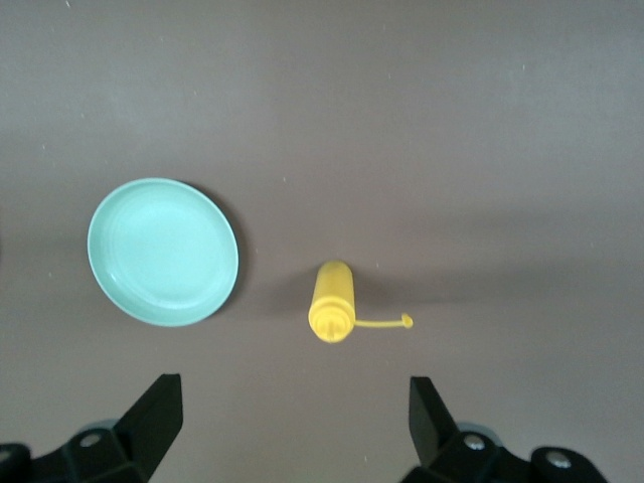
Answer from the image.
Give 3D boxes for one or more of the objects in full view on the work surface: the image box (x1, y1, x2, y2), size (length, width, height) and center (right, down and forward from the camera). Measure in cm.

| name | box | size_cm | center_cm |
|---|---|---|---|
| yellow squeeze bottle | [309, 261, 413, 343] | [9.9, 4.3, 15.3] | [4.2, 5.9, 45.0] |
| turquoise plate | [88, 178, 238, 327] | [19.4, 19.3, 2.2] | [-20.8, 1.6, 51.9] |

